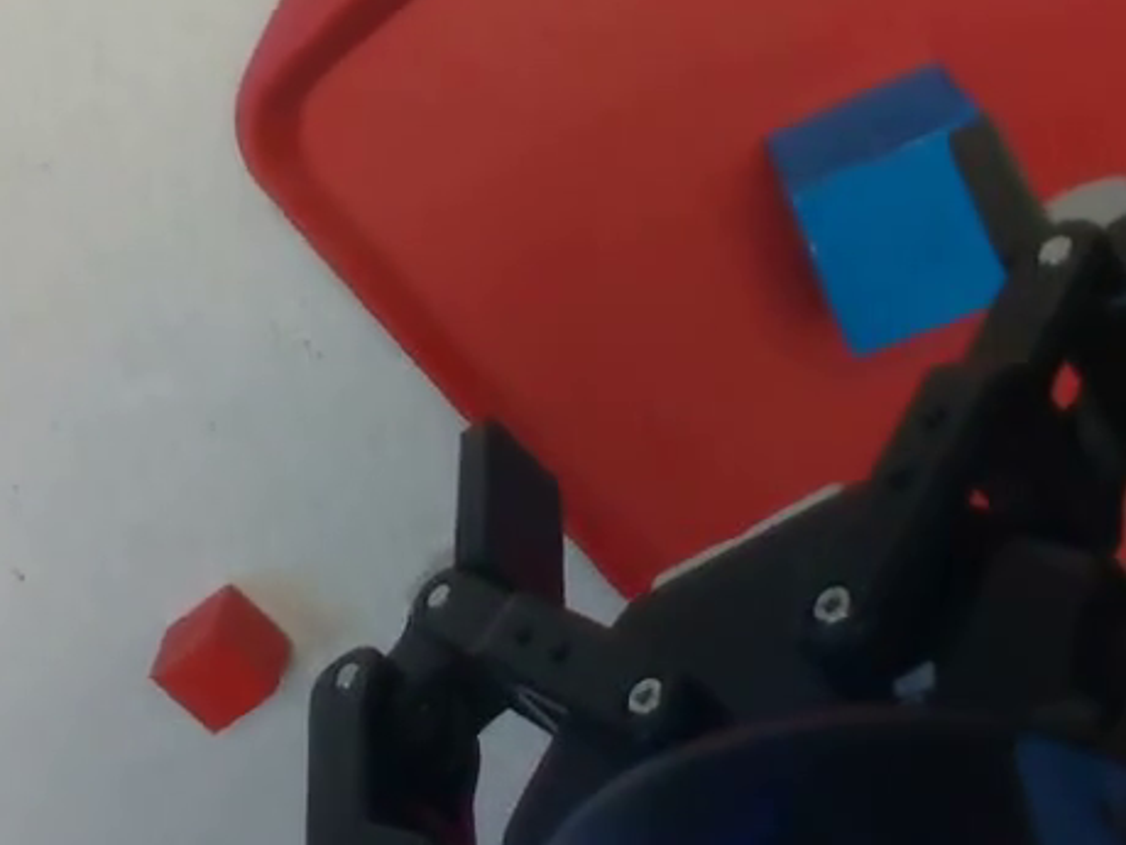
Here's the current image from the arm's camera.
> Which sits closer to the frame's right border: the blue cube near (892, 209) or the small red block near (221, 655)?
The blue cube.
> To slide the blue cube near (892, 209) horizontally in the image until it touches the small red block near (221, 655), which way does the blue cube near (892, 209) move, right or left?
Left.
